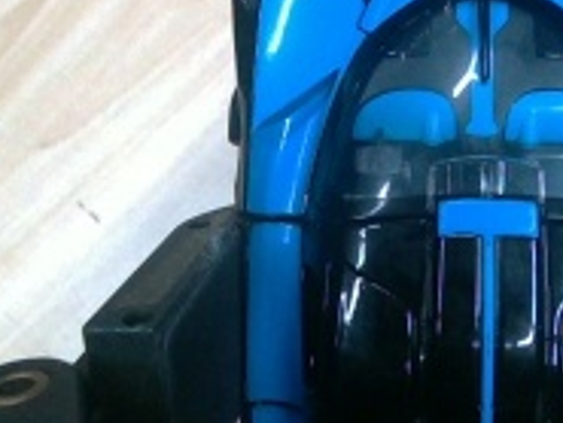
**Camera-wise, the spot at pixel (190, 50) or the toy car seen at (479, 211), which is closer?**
Of the spot at pixel (190, 50) and the toy car seen at (479, 211), the shallower in depth is the toy car seen at (479, 211).

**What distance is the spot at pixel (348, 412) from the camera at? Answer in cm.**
As far as I can tell, the spot at pixel (348, 412) is 7.4 cm from the camera.

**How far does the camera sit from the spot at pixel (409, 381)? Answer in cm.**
From where the picture was taken, the spot at pixel (409, 381) is about 7.2 cm away.

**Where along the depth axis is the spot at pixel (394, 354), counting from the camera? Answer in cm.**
The spot at pixel (394, 354) has a depth from the camera of 7.3 cm.

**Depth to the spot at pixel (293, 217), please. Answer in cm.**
From the lens, the spot at pixel (293, 217) is about 8.0 cm away.

